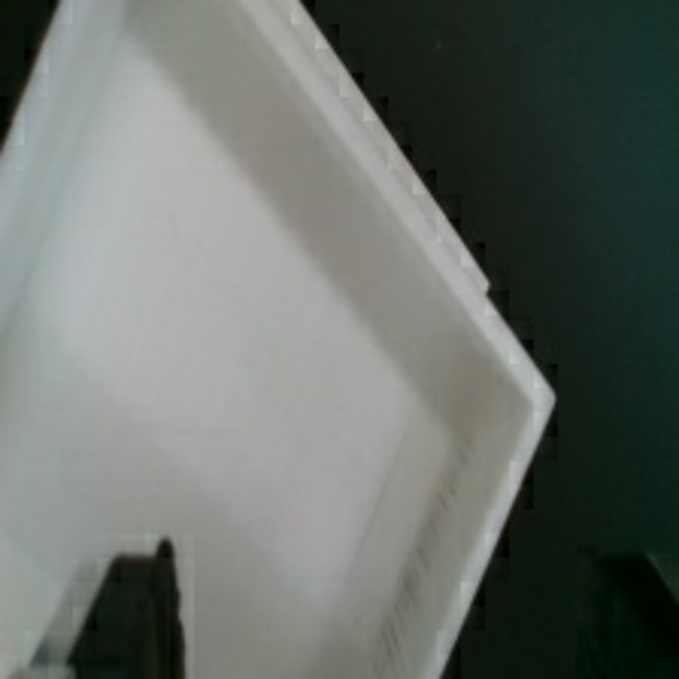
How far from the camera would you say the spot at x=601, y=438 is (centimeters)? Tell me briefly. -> Along the camera's viewing axis, the spot at x=601, y=438 is 26.1 centimeters out.
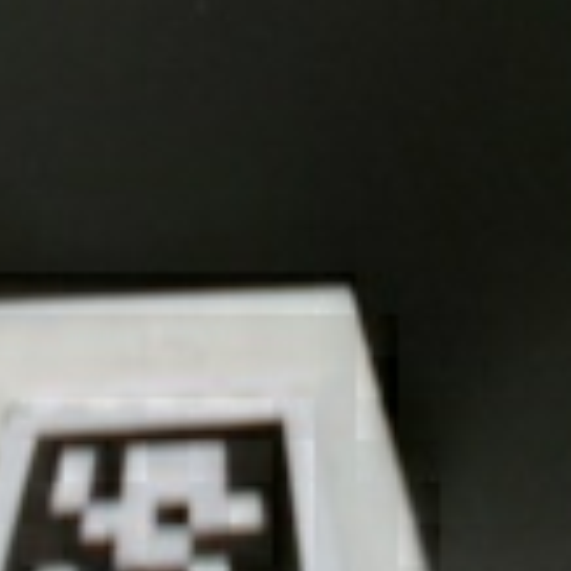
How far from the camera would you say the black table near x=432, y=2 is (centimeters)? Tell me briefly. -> Along the camera's viewing axis, the black table near x=432, y=2 is 8.5 centimeters out.
